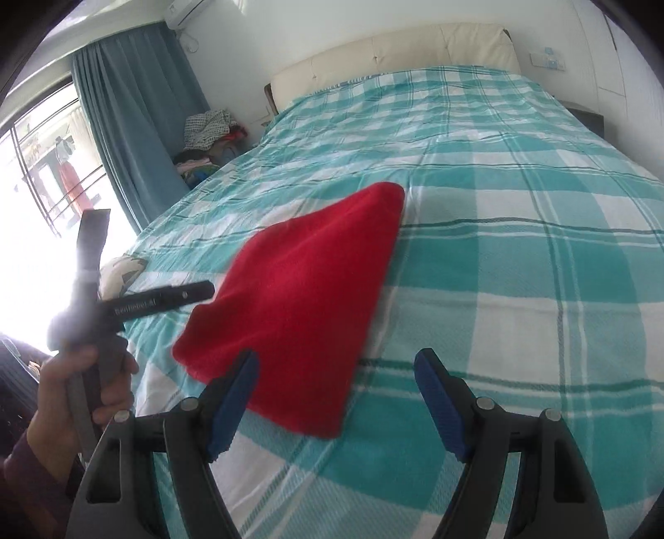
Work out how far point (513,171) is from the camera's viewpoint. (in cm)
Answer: 28.3
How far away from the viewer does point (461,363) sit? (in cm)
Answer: 15.8
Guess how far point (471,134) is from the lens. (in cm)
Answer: 45.0
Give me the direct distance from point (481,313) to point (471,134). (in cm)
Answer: 49.8
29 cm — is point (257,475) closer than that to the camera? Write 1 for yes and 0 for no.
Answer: 1
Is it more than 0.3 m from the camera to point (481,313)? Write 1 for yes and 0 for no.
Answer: 0
